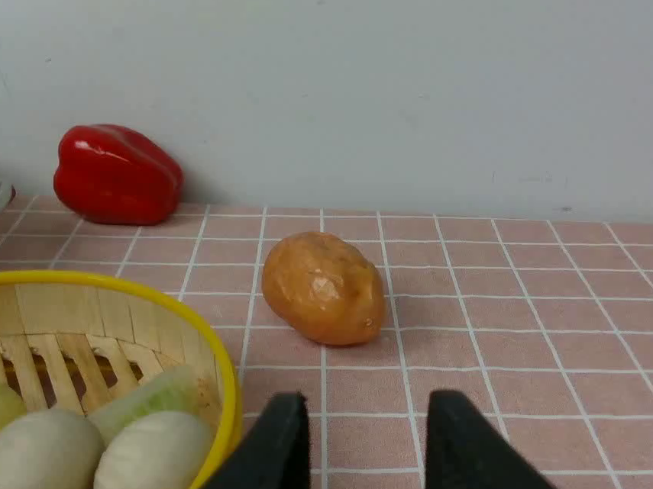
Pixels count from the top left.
In this image, the depth of the steamer located at (35,312) is roughly 38 centimeters.
Looking at pixel (247,285) and pixel (137,308), what sits nearer the lens is pixel (137,308).
The estimated depth of pixel (163,217) from the camera is 55 centimeters.
